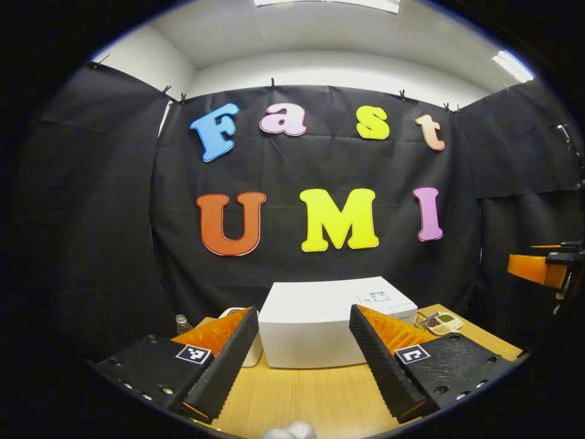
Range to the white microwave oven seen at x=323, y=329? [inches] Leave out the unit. 14.3
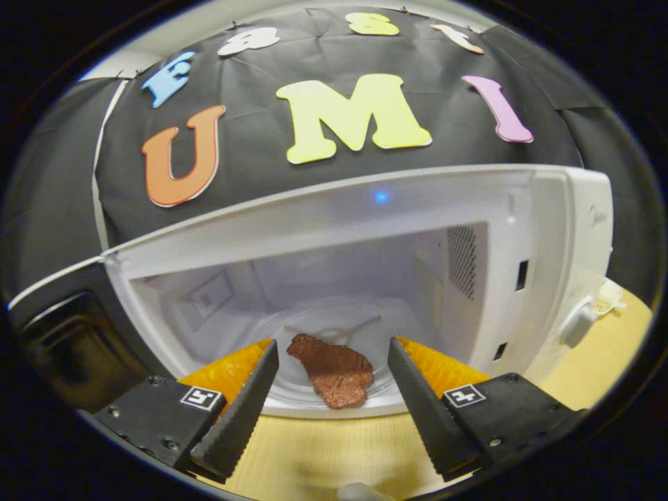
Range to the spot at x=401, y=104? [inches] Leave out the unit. 18.8
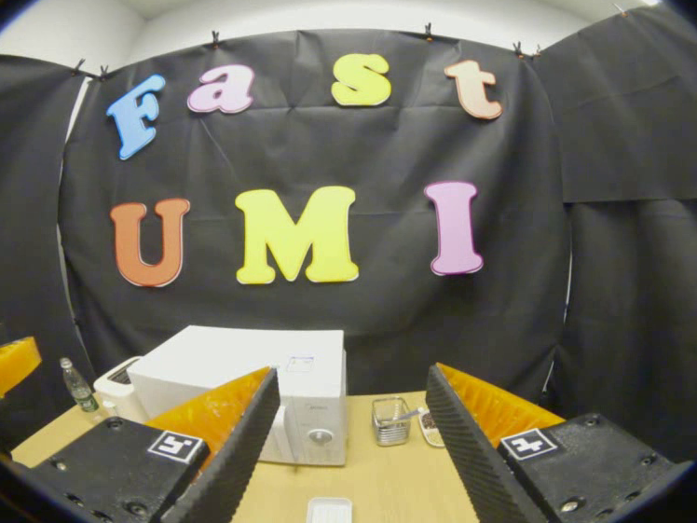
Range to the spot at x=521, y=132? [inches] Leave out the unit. 32.7
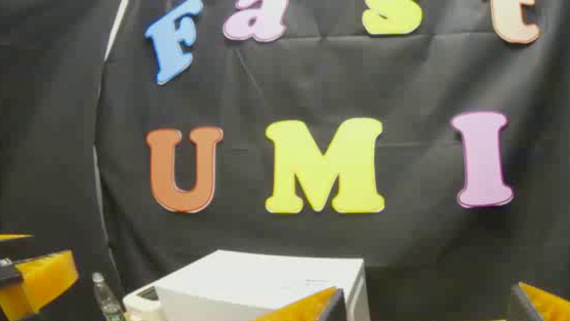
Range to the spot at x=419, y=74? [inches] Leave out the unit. 36.1
